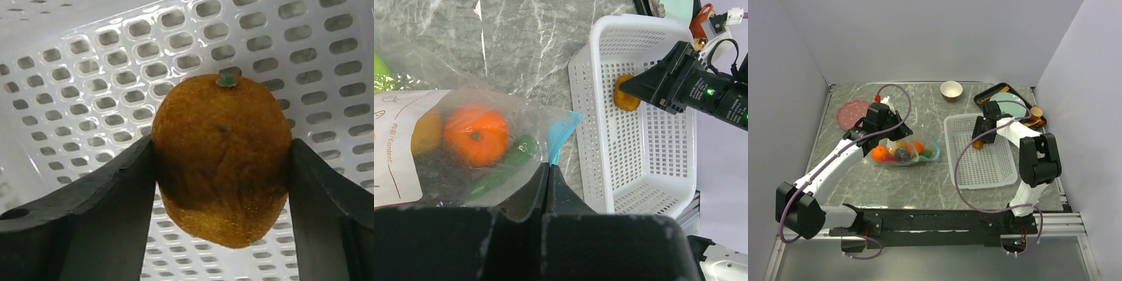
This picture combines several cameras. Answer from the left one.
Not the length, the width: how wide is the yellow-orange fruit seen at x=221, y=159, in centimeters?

4.7 cm

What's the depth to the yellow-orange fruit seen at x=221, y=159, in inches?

4.9 in

